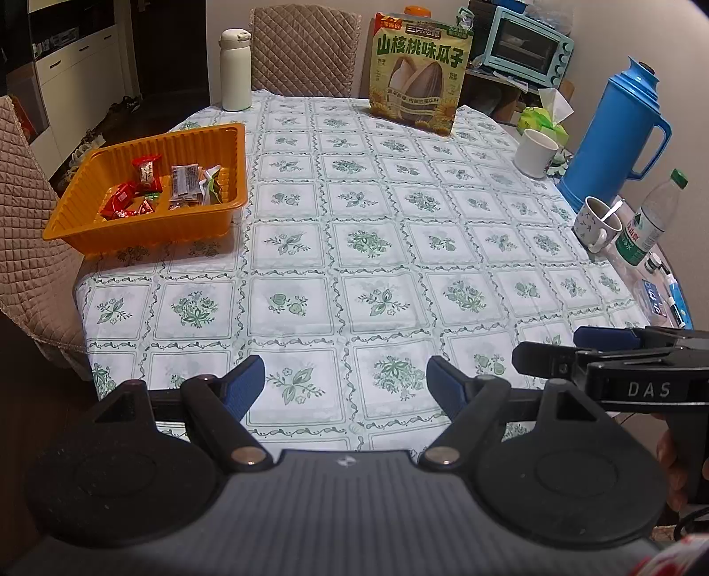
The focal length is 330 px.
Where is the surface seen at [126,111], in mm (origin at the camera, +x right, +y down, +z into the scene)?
(-1920, -1476, 2136)

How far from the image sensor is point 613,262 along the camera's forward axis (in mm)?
460

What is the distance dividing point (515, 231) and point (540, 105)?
1.223 metres

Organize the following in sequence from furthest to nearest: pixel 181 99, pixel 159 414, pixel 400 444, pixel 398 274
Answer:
pixel 181 99 → pixel 398 274 → pixel 400 444 → pixel 159 414

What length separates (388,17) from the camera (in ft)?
1.580

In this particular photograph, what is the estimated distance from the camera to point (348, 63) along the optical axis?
3.662ft

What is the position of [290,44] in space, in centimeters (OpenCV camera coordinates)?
(-21.4, -91.3, 103.1)

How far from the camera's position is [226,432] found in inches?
2.62

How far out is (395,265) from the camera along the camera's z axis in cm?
38.8

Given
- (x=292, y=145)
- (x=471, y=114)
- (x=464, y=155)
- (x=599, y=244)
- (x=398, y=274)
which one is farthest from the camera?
(x=471, y=114)

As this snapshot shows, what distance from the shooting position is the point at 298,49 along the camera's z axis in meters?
1.051

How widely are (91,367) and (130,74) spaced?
3247mm

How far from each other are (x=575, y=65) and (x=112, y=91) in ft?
10.821

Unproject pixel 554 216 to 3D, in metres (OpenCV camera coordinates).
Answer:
(0.382, -0.117, 0.513)

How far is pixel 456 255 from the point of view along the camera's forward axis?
41.5cm

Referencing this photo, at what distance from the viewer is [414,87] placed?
1.909ft

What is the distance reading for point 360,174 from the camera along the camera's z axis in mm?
502

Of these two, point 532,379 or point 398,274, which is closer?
point 532,379

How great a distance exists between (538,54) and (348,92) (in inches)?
35.55

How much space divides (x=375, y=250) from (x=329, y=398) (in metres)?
0.194

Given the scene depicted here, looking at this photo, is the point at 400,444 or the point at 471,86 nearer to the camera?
the point at 400,444

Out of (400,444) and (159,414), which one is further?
(400,444)

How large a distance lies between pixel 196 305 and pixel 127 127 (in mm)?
2700
